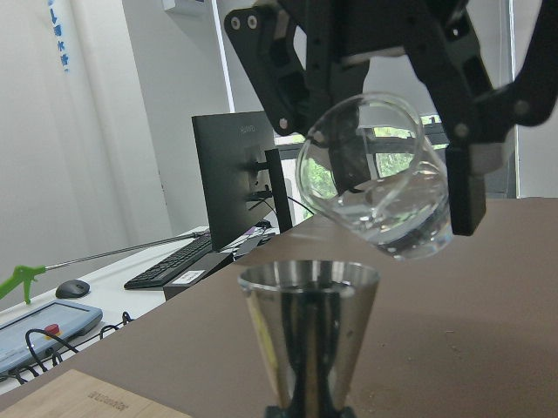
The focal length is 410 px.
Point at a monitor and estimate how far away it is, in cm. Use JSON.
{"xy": [242, 185], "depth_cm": 110.3}
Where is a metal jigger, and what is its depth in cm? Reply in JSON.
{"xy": [310, 306], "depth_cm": 10.8}
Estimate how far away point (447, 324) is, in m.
0.559
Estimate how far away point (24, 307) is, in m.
1.139
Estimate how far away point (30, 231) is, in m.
2.450
